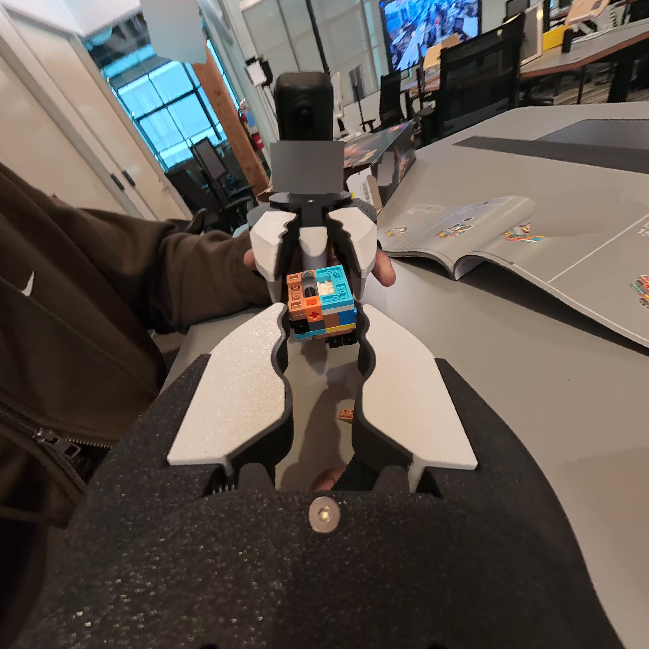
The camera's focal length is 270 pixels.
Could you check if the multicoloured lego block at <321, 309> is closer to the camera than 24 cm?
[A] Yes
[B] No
[A] Yes
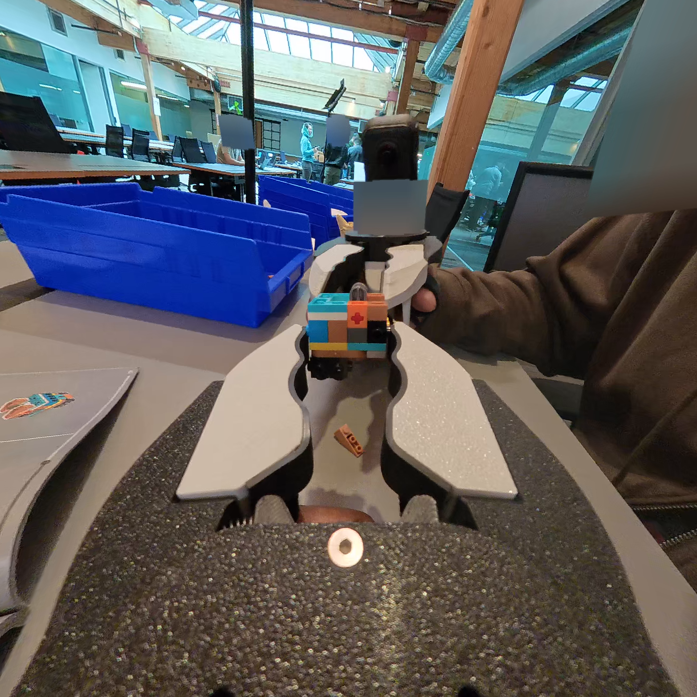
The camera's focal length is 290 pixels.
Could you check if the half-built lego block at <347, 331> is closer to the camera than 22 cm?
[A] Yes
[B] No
[A] Yes
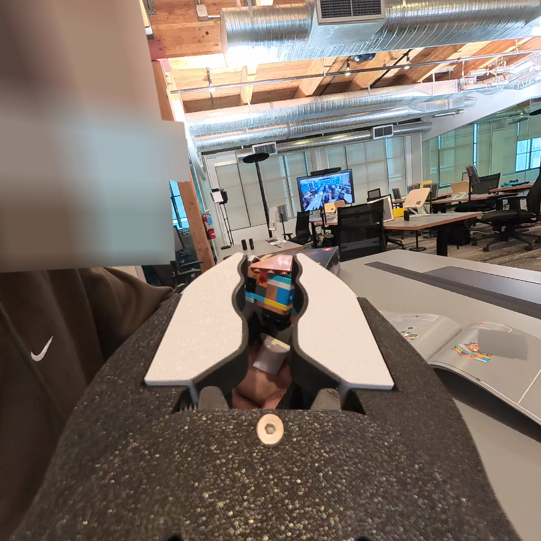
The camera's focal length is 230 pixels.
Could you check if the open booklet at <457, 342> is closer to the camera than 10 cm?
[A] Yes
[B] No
[B] No
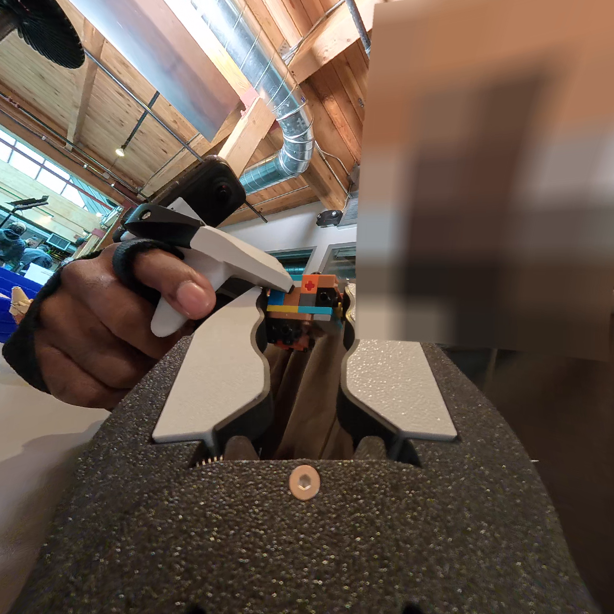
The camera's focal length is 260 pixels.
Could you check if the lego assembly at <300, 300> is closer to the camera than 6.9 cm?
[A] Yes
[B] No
[B] No
